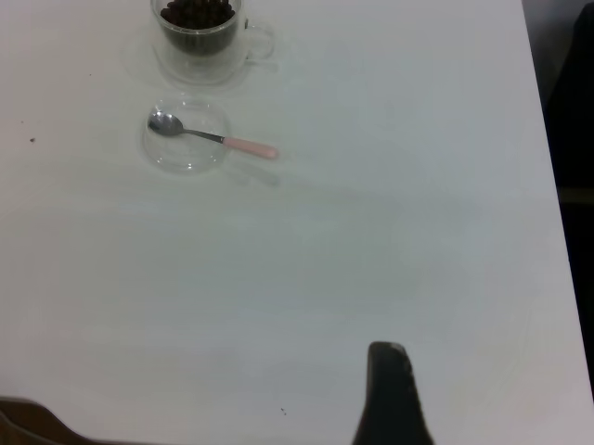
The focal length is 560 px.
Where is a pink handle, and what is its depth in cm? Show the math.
Location: (263, 150)
Edge pixels: (223, 140), (278, 154)
Span in pixels = √((278 − 223)² + (154 − 140)²) = 57 px
Actual span ≈ 5.6 cm
Depth = focal length × actual span ÷ span in pixels = 560 × 5.6 ÷ 57 = 55.0 cm
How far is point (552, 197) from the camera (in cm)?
54.8
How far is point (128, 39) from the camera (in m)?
0.613
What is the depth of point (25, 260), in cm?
48.9
